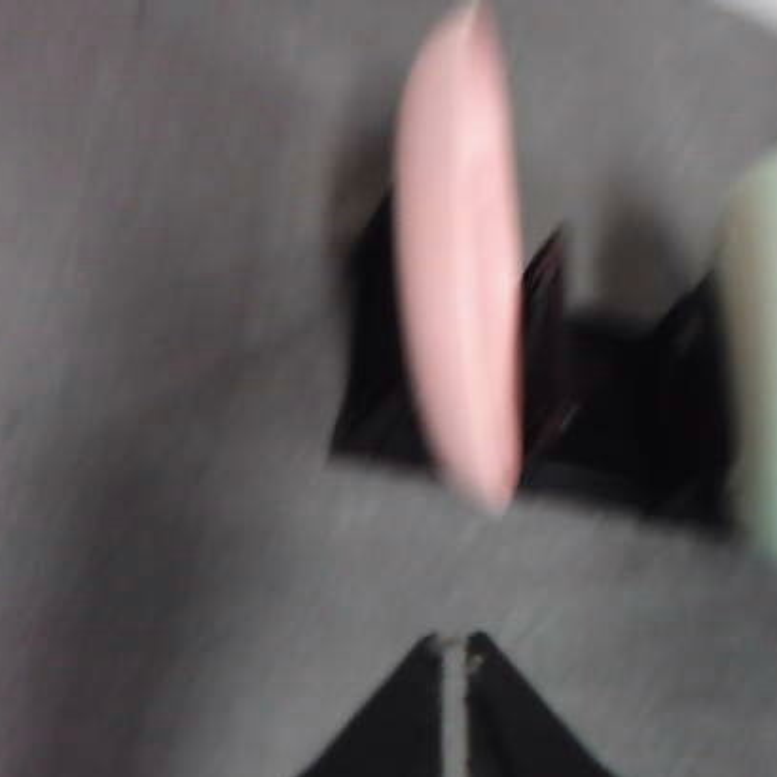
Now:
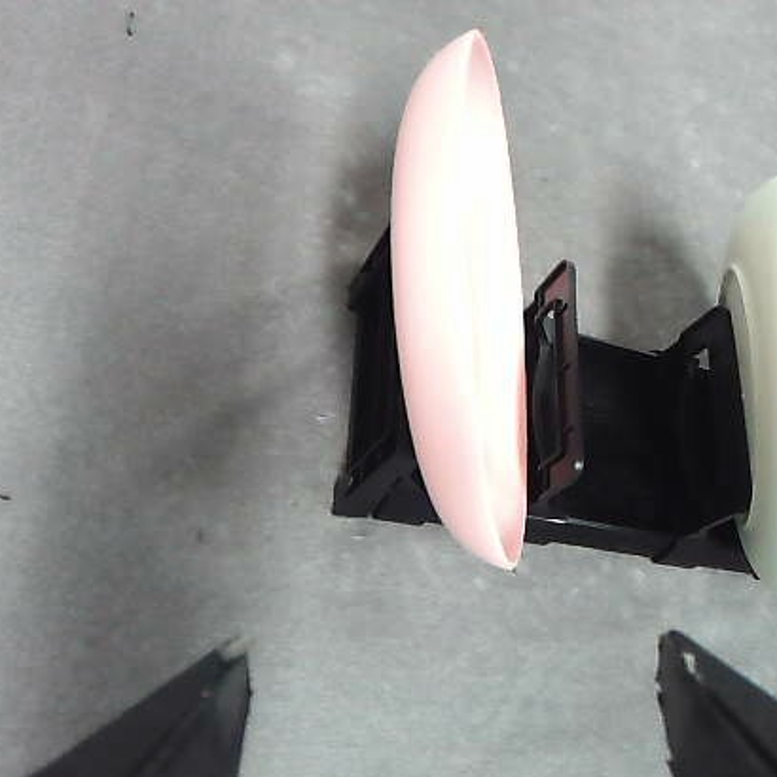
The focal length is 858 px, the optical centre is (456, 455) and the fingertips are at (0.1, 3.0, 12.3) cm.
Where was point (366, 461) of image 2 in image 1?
[366, 400]
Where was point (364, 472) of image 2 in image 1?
[364, 411]
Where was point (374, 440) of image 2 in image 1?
[373, 381]
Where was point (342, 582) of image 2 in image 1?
[338, 521]
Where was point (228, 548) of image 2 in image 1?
[228, 486]
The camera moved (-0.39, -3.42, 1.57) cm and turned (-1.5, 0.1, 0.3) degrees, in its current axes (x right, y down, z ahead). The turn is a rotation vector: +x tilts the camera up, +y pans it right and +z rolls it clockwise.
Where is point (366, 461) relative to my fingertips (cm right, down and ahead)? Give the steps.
In image 1: (366, 400)
Lens distortion: small
Corrected for the turn = (366, 400) rotated by (1.5, -0.1, -0.3) degrees = (364, 378)
Disparity in y = 378 - 461 = -83 px
Pixels from centre = 378 - 455 = -77 px
Depth = (focal length * move down - pixels from centre * move ahead) / disparity = (858 * (-3.42) - (-77) * 1.57) / (-83) = (-2934.36 - (-120.89)) / (-83) = -2813.47 / (-83) = 33.9 cm
Right of the camera = (x - centre x) * depth / focal length = (366 - 456) * 33.9 / 858 = -3.6 cm
Down from the camera = (y - centre y) * depth / focal length = (461 - 455) * 33.9 / 858 = 0.2 cm
Offset = (right, down, depth) - fingertips = (-3.6, 0.2, 33.9) - (0.1, 3.0, 12.3) = (-3.7, -2.8, 21.6) cm
Between the fingers? no
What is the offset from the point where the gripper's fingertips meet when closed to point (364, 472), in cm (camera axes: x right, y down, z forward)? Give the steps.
In image 1: (364, 411)
Lens distortion: small
Corrected for the turn = (364, 411) rotated by (1.5, -0.1, -0.3) degrees = (362, 389)
Disparity in y = 389 - 472 = -83 px
Pixels from centre = 389 - 455 = -66 px
Depth = (focal length * move down - pixels from centre * move ahead) / disparity = (858 * (-3.42) - (-66) * 1.57) / (-83) = (-2934.36 - (-103.62)) / (-83) = -2830.74 / (-83) = 34.1 cm
Right of the camera = (x - centre x) * depth / focal length = (364 - 456) * 34.1 / 858 = -3.7 cm
Down from the camera = (y - centre y) * depth / focal length = (472 - 455) * 34.1 / 858 = 0.7 cm
Offset = (right, down, depth) - fingertips = (-3.7, 0.7, 34.1) - (0.1, 3.0, 12.3) = (-3.8, -2.3, 21.8) cm
Between the fingers? no
